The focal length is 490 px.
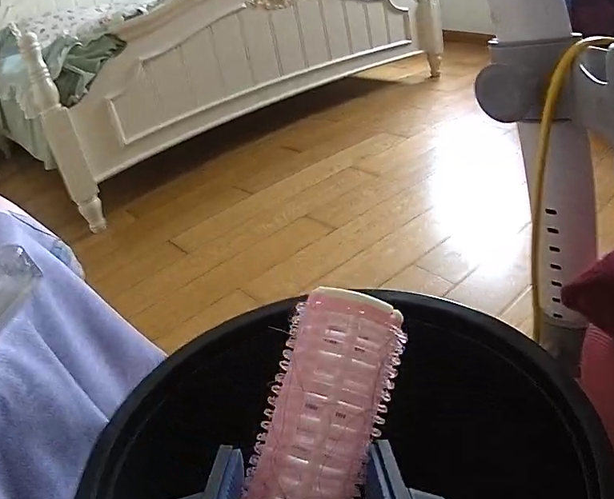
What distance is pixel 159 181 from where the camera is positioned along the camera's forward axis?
5.688 feet

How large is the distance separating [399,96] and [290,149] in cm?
67.3

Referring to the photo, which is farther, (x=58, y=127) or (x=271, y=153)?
(x=271, y=153)

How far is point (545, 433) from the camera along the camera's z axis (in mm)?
227

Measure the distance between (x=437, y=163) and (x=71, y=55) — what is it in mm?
1171

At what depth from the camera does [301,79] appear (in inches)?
74.95

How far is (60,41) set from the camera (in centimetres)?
131.9

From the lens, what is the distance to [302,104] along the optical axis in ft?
7.157

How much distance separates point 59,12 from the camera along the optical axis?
2.660 metres

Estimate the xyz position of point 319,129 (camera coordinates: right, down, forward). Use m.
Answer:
(0.046, -0.471, 1.885)

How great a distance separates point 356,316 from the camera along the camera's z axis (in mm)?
115

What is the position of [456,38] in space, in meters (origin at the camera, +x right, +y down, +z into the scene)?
(1.012, -1.493, 3.090)

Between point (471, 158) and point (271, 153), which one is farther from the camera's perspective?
point (271, 153)

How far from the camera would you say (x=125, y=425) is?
245 millimetres

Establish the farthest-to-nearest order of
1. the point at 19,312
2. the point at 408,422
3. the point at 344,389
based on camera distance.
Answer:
1. the point at 408,422
2. the point at 19,312
3. the point at 344,389

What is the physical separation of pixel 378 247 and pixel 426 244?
113 mm

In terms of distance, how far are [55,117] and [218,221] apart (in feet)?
1.971

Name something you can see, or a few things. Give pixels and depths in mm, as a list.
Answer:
- bin [594, 445]: 190 mm
